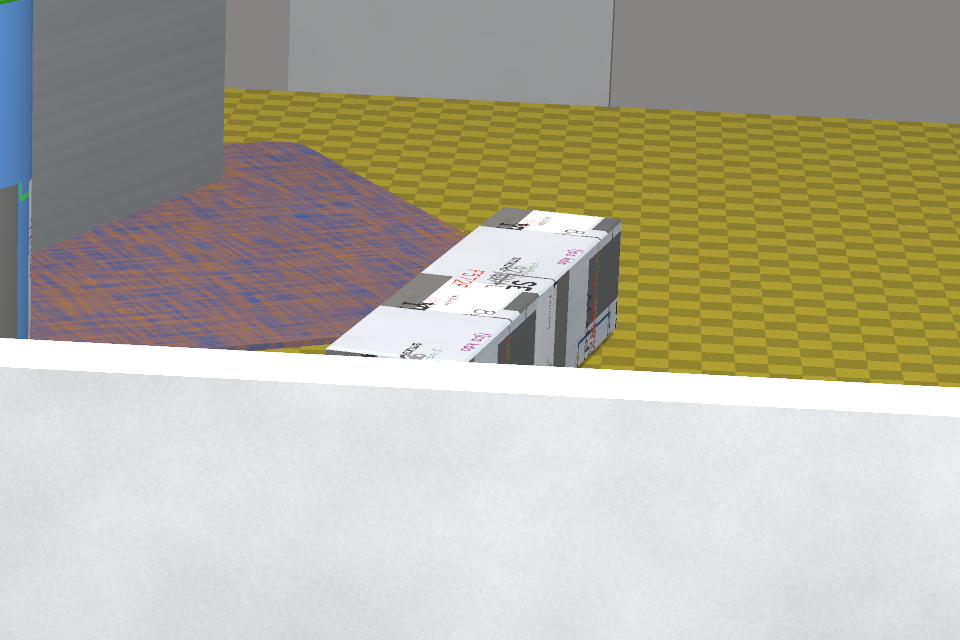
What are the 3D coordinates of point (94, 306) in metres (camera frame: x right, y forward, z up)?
(-0.127, 1.191, 0.004)

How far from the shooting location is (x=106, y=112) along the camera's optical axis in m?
1.29

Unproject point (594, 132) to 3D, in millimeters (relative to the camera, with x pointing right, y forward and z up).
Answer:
(48, 1495, 78)

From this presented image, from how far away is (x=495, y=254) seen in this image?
1.13 metres

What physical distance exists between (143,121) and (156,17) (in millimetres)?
38

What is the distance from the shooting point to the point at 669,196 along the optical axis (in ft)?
4.55

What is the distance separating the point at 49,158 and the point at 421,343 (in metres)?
0.28

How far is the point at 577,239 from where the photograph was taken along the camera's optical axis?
114.9 cm

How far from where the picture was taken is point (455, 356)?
3.316 ft

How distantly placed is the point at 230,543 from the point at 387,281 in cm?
54.8

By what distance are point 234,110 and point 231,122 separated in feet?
0.08

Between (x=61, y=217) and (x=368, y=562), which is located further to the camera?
(x=61, y=217)

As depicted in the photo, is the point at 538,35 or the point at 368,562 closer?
the point at 368,562

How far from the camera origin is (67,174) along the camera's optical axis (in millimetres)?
1271

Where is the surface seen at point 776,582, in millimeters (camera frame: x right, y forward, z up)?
(57, 689, -50)

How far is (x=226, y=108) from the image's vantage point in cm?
151.3

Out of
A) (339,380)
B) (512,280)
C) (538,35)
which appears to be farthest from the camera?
(538,35)

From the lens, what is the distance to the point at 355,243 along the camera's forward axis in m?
1.29

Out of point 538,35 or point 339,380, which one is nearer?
point 339,380

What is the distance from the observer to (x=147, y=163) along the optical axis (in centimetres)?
132.2

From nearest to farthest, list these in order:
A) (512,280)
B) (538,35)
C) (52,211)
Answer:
(512,280) < (52,211) < (538,35)

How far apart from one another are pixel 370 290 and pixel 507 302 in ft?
0.53

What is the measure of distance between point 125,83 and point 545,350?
0.27m
